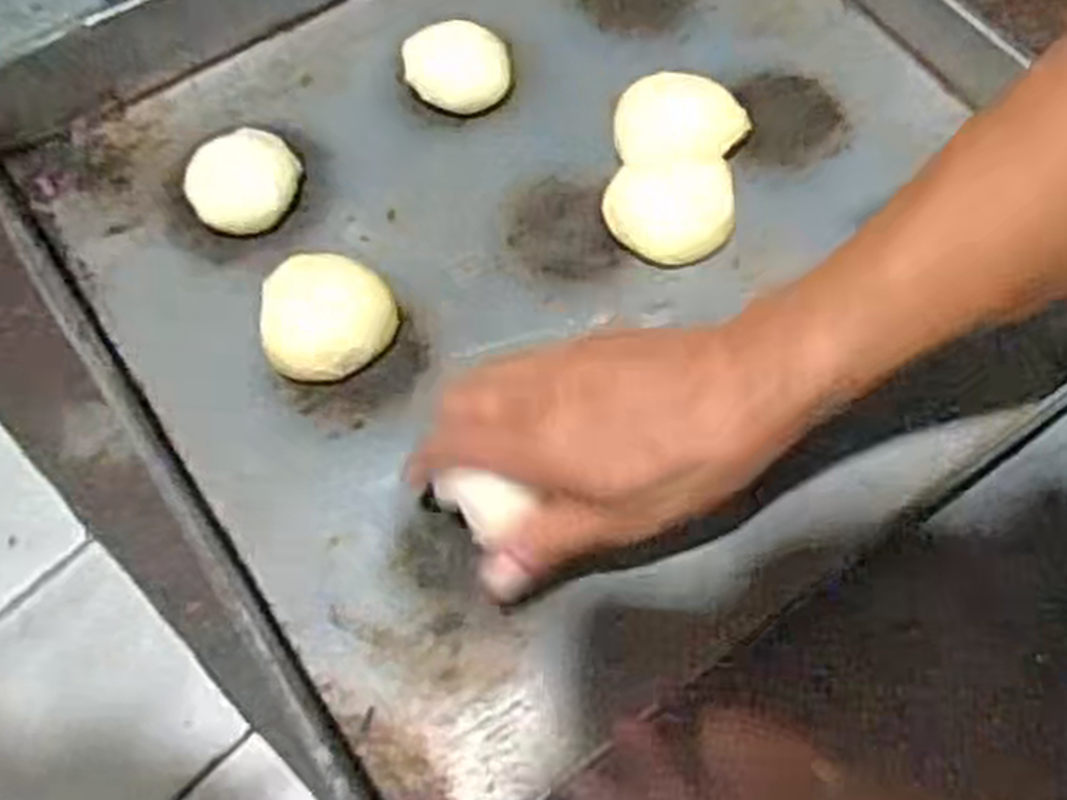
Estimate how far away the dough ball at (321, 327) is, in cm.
53.8
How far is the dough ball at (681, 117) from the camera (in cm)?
60.4
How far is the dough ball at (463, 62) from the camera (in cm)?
61.2
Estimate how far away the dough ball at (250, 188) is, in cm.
58.0
